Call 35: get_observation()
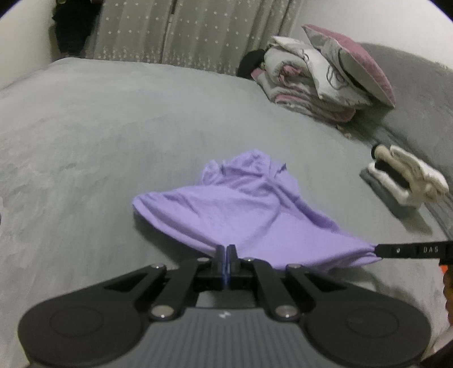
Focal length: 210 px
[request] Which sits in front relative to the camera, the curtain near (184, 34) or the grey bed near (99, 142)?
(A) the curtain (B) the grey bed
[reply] B
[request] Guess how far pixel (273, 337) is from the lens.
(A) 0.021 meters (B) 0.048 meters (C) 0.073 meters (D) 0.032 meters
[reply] B
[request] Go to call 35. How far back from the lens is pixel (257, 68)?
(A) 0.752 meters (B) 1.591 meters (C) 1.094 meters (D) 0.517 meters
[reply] B
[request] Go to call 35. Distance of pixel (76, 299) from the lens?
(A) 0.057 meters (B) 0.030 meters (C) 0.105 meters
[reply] A
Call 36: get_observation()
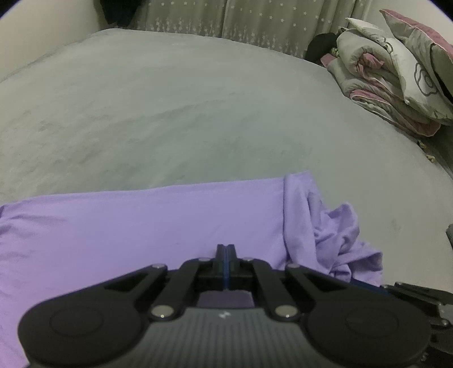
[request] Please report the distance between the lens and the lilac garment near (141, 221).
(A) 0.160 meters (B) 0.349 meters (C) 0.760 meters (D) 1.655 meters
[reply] A
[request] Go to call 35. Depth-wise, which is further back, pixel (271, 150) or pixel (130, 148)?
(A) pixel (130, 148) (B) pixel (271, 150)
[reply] B
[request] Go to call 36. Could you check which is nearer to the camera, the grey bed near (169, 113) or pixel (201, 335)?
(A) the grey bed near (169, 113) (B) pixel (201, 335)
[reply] B
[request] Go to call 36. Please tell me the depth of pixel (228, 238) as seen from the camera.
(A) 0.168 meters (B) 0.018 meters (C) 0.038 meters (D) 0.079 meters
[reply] A
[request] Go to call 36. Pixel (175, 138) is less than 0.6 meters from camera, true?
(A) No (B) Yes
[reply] B
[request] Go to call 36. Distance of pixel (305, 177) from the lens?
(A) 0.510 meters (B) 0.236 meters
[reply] B
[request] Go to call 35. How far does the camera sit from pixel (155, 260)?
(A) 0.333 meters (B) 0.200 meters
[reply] B
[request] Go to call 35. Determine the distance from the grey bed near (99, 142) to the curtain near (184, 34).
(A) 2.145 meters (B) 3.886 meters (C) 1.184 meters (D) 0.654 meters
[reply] A
